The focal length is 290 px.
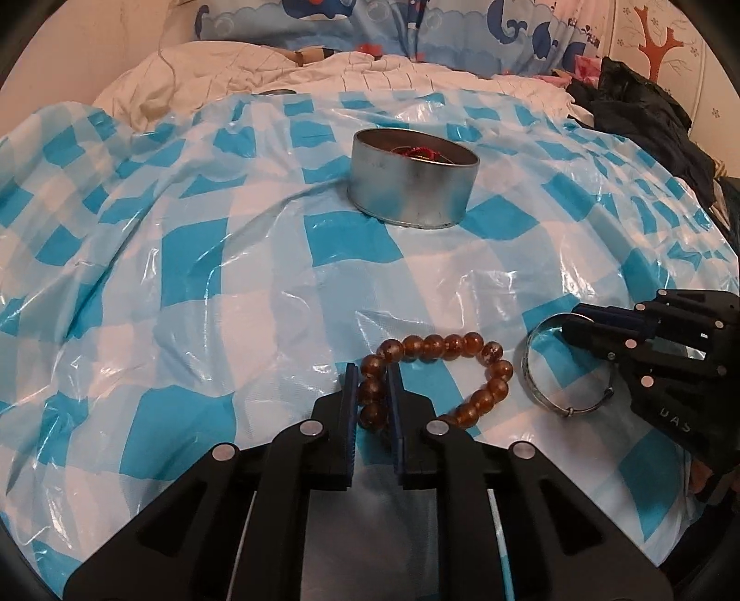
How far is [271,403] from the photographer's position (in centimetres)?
11.9

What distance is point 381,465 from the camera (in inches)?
3.81

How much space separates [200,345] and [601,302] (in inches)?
10.05

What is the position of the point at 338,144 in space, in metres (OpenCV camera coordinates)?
(-0.033, -0.179, 0.289)

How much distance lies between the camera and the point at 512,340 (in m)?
0.14

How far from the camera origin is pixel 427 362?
136mm

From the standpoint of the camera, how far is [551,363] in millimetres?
131

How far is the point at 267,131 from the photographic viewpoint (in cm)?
28.6

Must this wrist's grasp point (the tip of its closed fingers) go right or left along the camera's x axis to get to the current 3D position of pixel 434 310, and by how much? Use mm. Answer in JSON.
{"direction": "right", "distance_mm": 36}

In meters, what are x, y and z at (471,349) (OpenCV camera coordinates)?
(0.052, 0.024, 0.137)

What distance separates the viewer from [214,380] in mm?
127

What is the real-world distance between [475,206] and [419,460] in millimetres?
208

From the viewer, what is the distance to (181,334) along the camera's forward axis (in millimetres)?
136

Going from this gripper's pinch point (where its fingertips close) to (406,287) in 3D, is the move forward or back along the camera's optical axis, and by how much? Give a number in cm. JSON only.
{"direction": "forward", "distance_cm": 2.6}

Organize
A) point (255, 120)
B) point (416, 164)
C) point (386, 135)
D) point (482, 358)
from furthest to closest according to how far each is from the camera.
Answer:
point (255, 120) > point (386, 135) > point (416, 164) > point (482, 358)

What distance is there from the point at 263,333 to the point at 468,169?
163 mm

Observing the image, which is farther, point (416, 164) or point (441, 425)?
point (416, 164)

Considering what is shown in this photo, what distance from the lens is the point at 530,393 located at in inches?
4.83

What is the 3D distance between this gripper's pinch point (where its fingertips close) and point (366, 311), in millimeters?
33

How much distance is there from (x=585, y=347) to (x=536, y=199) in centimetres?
13.5

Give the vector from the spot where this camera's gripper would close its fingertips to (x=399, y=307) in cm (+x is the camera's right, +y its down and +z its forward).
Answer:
(1.7, -3.2, 1.8)

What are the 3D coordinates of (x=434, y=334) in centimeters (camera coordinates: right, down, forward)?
(3.4, 1.7, 14.3)

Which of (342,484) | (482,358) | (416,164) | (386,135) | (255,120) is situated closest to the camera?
(342,484)

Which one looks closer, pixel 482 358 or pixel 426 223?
pixel 482 358

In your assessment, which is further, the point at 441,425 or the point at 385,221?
the point at 385,221

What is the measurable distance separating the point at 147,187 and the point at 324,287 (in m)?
0.21

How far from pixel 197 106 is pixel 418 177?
688 mm
